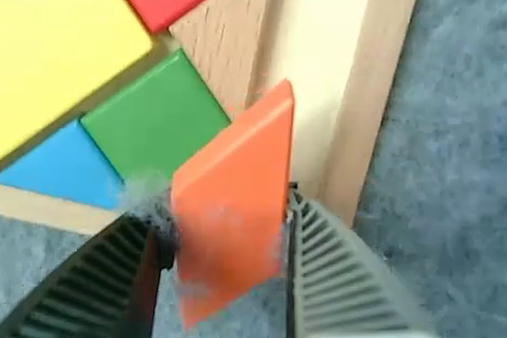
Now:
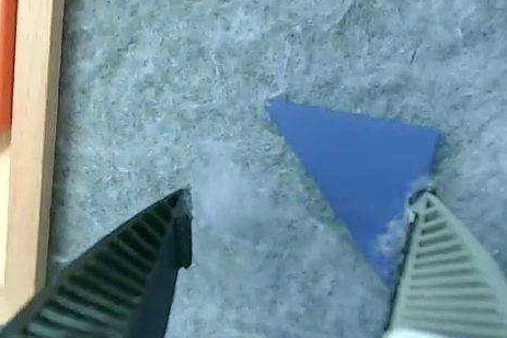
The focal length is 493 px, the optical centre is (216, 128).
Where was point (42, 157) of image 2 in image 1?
[383, 104]
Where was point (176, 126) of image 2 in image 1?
out of view
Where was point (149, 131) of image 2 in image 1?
[491, 81]
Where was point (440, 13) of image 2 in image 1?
out of view
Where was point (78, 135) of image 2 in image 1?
[407, 82]
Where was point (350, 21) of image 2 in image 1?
out of view
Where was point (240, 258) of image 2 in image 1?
out of view
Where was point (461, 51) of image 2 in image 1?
out of view
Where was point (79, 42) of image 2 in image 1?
out of view
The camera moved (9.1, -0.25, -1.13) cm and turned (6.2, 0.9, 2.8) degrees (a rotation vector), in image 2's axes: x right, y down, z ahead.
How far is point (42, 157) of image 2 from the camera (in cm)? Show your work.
Same point in image 1: (383, 104)
Lens distortion: small
With the camera's turn undone = (383, 104) rotated by (-6.2, -0.9, -2.8) degrees = (374, 149)
Shift in x = 374 - 42 = 332 px
Pixels from centre = 374 - 216 = 158 px
Depth = (focal length · move right - pixels from centre · move ahead) / shift = (493 · 9.1 - 158 · (-1.13)) / 332 = (4486.3 - (-178.54)) / 332 = 4664.84 / 332 = 14.1 cm
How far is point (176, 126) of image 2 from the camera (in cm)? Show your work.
Same point in image 1: out of view, so can't triangulate
Estimated depth ≈ 14.5 cm
